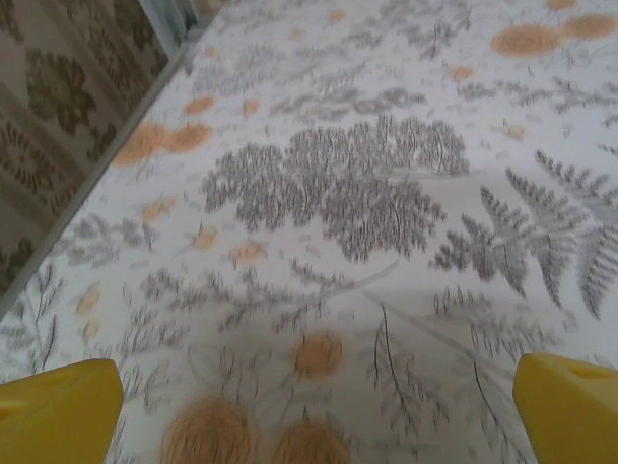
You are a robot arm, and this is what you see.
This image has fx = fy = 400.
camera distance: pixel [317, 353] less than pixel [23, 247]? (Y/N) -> Y
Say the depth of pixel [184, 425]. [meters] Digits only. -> 0.160
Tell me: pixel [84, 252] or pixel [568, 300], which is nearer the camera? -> pixel [568, 300]
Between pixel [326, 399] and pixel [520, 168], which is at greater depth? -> pixel [520, 168]
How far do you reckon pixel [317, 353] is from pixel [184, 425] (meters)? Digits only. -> 0.061
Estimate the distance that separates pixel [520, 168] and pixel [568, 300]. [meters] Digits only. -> 0.075
